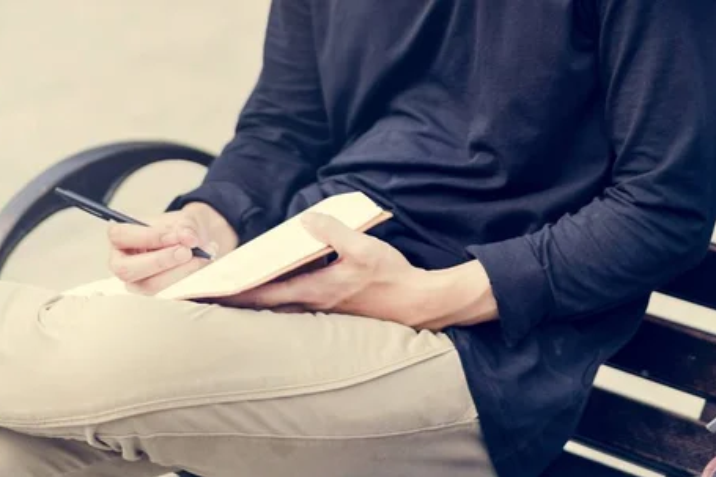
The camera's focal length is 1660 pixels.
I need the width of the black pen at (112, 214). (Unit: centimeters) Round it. Around 1 centimeter, I'd say.
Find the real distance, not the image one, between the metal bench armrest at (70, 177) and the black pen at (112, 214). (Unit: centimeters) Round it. About 10 centimeters.
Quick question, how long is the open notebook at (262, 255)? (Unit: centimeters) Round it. 25 centimeters or so.
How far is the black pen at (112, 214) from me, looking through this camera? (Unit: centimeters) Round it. Roughly 136 centimeters.
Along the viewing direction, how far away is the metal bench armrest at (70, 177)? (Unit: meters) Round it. 1.44 meters.
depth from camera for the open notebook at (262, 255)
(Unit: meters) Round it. 1.26 meters.
